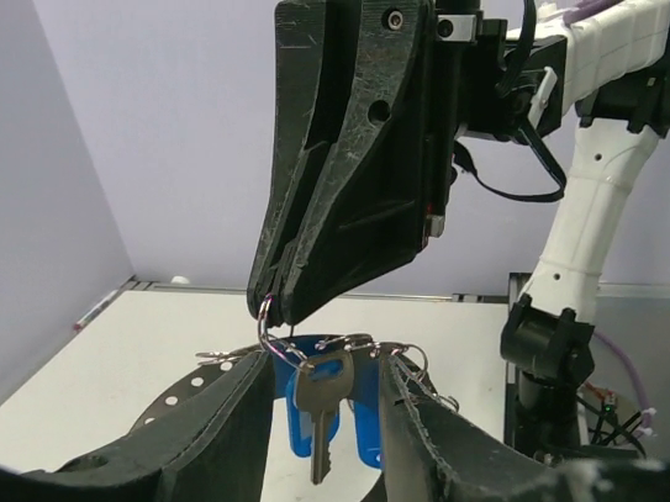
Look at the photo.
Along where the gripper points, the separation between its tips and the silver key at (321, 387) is 1.3 cm.
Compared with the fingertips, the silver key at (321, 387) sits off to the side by 0.2 cm left.
